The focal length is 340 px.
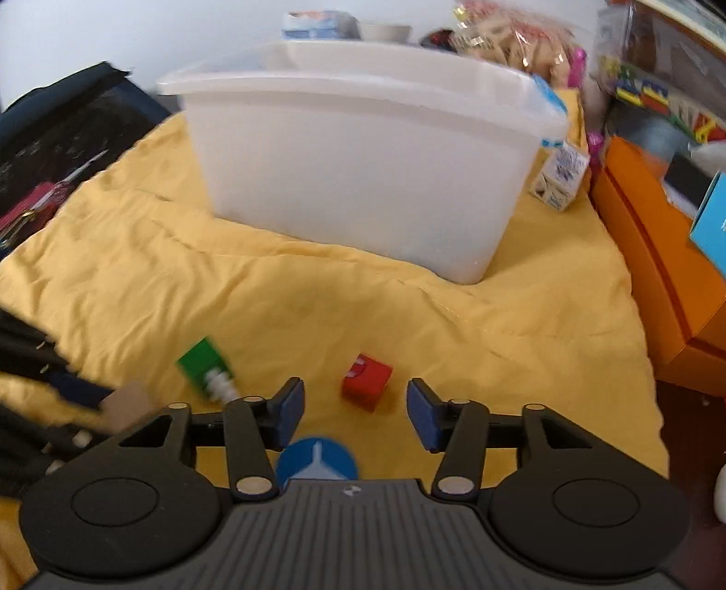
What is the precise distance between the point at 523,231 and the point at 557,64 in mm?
342

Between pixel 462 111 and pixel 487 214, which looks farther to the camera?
pixel 487 214

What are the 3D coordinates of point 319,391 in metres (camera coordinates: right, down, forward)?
(-0.024, 0.053, 0.183)

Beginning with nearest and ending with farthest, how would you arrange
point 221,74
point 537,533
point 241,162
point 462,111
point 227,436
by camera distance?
point 537,533 → point 227,436 → point 462,111 → point 221,74 → point 241,162

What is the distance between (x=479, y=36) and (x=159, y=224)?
0.53 metres

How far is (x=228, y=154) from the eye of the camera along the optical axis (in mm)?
223

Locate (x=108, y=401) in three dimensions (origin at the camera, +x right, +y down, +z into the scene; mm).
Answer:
(-135, 55, 139)

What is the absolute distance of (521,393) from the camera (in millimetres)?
180

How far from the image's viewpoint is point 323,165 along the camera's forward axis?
20.7cm

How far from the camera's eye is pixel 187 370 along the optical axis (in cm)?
15.1

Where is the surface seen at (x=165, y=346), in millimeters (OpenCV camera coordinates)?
(-127, 33, 194)

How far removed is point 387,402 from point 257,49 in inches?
13.12

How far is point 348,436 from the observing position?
0.17 meters

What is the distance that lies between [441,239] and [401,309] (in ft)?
0.18

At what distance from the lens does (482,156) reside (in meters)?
0.17

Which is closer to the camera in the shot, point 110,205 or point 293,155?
point 293,155

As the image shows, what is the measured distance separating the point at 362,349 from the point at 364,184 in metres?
0.10

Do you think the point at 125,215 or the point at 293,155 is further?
the point at 125,215

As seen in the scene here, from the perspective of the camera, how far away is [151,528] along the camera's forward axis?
3.8 cm

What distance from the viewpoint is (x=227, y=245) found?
24.6cm

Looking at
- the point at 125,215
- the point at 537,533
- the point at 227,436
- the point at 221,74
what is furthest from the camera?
the point at 125,215

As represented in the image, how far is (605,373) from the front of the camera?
185mm

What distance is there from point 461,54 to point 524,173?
0.41m
